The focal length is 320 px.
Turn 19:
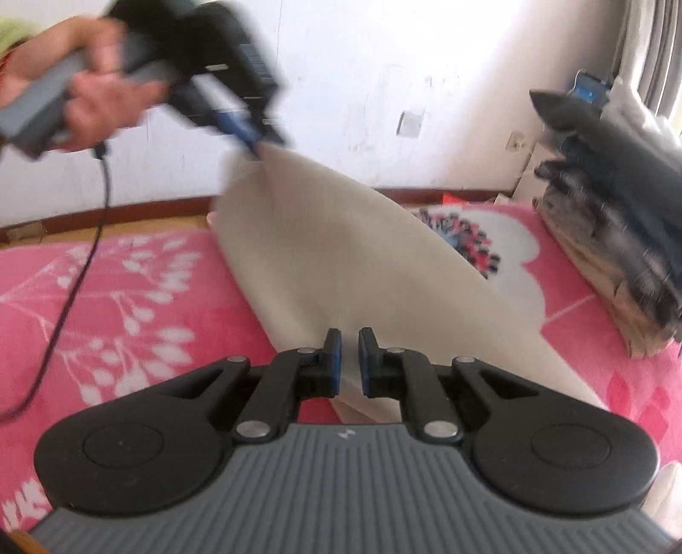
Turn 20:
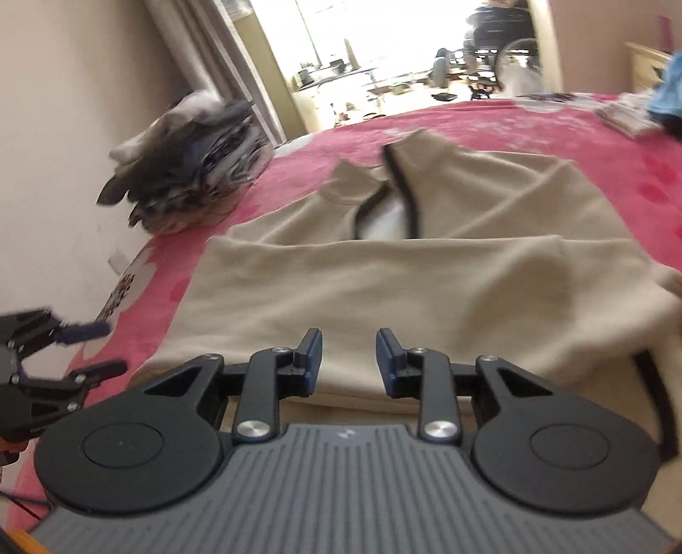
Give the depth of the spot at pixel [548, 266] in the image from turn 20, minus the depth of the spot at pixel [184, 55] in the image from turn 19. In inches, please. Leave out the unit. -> 1.6
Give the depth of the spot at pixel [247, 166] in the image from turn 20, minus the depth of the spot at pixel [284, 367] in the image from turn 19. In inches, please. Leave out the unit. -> 18.9
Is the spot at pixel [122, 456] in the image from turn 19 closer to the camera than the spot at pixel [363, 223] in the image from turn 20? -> yes
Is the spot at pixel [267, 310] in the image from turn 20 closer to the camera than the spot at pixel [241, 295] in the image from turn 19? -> no
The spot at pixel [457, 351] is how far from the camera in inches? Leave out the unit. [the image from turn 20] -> 7.6
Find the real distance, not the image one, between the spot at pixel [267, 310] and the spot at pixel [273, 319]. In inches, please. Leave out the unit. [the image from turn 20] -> 0.8
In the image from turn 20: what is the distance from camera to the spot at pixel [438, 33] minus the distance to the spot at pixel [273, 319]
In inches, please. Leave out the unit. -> 83.5
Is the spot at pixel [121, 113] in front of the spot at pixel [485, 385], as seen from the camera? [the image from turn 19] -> no
